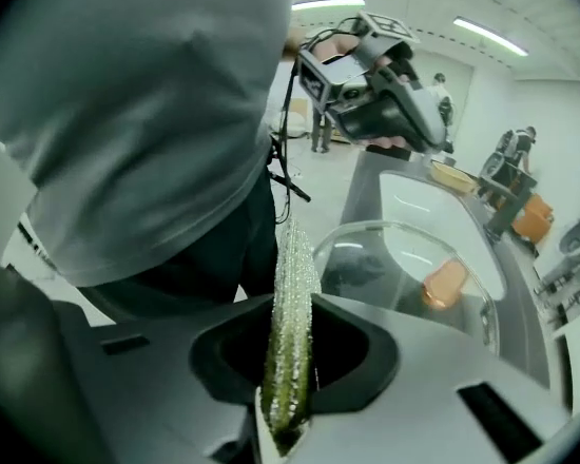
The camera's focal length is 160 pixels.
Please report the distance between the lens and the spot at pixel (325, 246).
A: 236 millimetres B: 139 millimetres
A: 236 millimetres
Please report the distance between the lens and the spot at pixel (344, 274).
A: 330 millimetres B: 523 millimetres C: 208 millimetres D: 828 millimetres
C: 208 millimetres
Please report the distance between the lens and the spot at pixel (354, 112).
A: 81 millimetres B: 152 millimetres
B: 152 millimetres
